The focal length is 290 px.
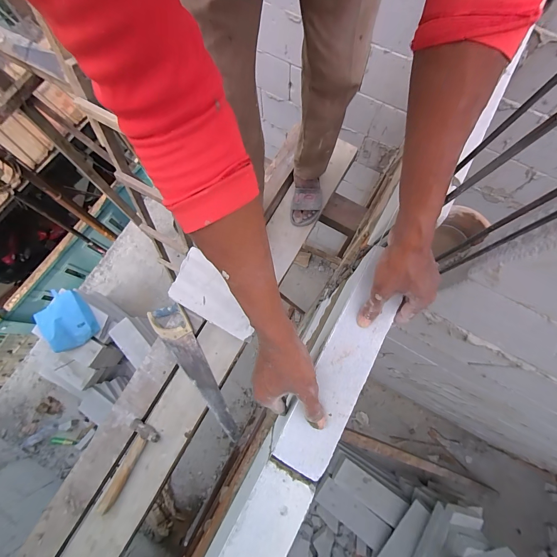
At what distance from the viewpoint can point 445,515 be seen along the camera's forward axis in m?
1.975

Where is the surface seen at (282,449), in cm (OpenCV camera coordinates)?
(0.5, 22.9, 38.8)

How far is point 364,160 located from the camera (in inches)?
64.08

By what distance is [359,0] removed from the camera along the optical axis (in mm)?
496

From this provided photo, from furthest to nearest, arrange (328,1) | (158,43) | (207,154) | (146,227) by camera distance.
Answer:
1. (146,227)
2. (328,1)
3. (207,154)
4. (158,43)

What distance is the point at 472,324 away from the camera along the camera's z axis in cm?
57.3

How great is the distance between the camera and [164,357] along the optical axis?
105.2 centimetres

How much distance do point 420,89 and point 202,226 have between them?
254 mm

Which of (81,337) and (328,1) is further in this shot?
(81,337)

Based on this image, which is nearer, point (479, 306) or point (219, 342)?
point (479, 306)

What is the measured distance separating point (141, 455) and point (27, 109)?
74.25 inches

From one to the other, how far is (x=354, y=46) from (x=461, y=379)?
100.9 cm

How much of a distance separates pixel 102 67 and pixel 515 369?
0.888 m

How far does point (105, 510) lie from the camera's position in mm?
945

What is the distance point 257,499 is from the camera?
0.381 m

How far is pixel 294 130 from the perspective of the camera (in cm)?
117.6

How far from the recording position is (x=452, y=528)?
1.886 m

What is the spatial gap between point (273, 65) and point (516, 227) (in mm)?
1352

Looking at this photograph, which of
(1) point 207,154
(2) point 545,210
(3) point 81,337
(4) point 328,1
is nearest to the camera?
(1) point 207,154

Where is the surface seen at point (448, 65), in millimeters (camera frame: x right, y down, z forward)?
(152, -191, 261)

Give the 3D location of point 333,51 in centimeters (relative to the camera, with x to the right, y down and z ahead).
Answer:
(10.8, -44.6, 57.3)

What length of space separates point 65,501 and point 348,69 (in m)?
1.512
